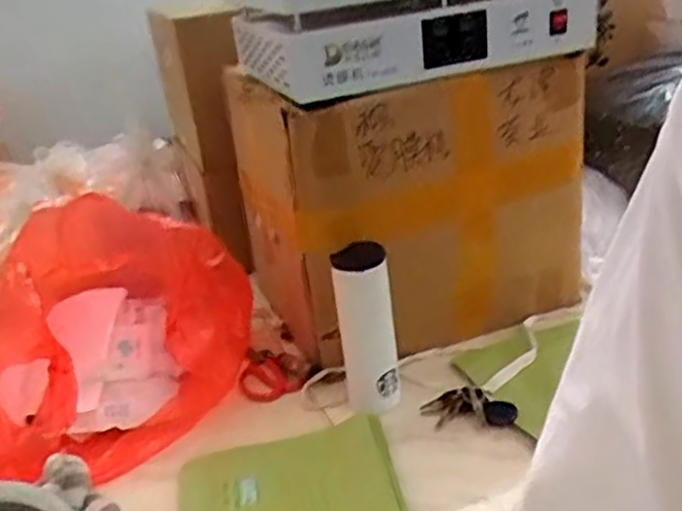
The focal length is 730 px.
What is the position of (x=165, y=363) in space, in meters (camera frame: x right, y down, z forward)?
(-0.250, 0.154, 1.037)

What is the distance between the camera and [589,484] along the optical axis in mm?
278

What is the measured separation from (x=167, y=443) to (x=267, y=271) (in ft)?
1.638

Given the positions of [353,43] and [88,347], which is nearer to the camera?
[353,43]

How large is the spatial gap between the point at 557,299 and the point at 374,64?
47.8 cm

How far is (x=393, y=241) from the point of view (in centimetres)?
96.3

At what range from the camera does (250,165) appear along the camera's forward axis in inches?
43.68

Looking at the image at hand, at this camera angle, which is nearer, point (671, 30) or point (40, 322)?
point (40, 322)

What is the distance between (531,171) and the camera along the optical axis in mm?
1012

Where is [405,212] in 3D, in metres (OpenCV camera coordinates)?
(0.084, -0.056, 0.951)

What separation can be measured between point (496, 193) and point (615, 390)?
746 mm

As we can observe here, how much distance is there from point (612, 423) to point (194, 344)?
0.808 metres

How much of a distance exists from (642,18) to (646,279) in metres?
1.474

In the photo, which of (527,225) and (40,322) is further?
(527,225)

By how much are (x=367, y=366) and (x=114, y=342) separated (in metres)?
0.382

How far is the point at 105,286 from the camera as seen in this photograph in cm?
114.1

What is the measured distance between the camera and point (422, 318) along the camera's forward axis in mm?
1031

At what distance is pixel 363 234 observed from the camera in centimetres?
94.7

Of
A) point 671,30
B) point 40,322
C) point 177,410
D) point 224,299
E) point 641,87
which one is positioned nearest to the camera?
point 40,322

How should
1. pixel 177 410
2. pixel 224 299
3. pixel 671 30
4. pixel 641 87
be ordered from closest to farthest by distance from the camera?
1. pixel 177 410
2. pixel 224 299
3. pixel 641 87
4. pixel 671 30

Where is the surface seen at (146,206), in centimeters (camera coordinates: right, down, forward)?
(-41.0, -10.3, 153.7)

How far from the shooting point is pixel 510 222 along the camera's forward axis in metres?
1.027

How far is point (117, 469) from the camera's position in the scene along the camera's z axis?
0.906 m
